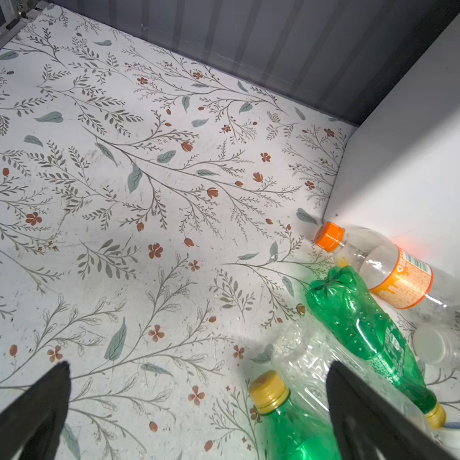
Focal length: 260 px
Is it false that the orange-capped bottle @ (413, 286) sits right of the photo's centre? No
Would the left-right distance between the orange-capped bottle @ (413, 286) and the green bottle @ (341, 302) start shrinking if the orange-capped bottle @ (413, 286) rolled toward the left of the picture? Yes
